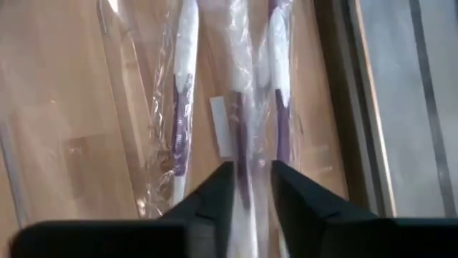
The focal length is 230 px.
fingertip plane to the toothbrush @ (188, 22)	5.7 centimeters
the toothbrush @ (188, 22) sideways correction	left by 3.8 centimeters
hand-cam up/down offset from the gripper axis to the toothbrush @ (188, 22)	up by 6.7 centimeters
